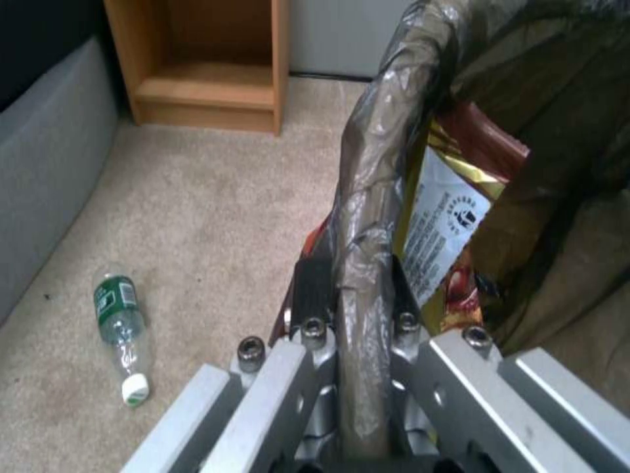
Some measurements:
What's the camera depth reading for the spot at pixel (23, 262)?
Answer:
about 55.7 cm
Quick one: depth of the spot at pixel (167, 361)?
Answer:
about 51.6 cm
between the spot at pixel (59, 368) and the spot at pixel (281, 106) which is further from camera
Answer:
the spot at pixel (281, 106)
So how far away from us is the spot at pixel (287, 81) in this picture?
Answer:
about 107.0 cm
